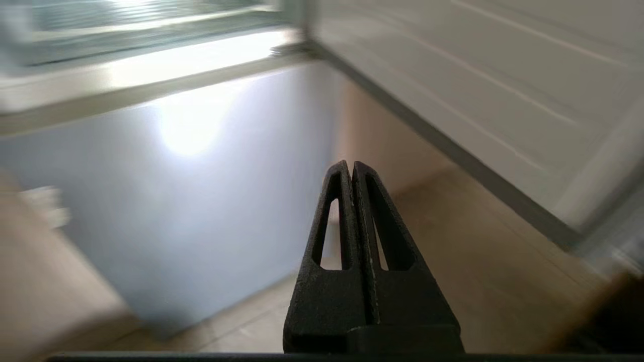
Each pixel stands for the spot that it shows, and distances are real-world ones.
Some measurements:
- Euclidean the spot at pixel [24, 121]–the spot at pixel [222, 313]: 77.7 cm
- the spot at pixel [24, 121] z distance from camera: 51.9 cm
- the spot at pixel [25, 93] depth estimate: 49.4 cm
